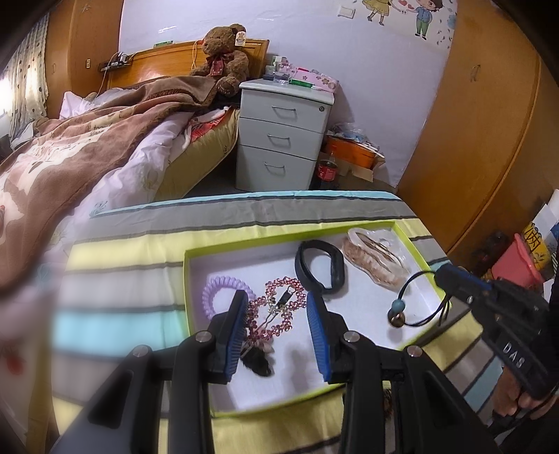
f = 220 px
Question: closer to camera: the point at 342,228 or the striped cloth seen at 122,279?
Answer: I'd say the striped cloth seen at 122,279.

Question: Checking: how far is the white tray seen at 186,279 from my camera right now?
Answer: 7.0 inches, roughly.

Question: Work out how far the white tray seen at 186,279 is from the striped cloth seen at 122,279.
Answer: Just about 3.5 inches.

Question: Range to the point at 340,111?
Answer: That's 43.3 inches.

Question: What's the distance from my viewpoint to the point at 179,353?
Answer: Around 2.6 inches.

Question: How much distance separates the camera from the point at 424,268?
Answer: It's roughly 9.1 inches from the lens.

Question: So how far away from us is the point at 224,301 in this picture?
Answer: Maybe 7.7 inches.

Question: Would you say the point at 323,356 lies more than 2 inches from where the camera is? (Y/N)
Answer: Y

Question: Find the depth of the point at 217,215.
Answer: 10.8 inches from the camera.

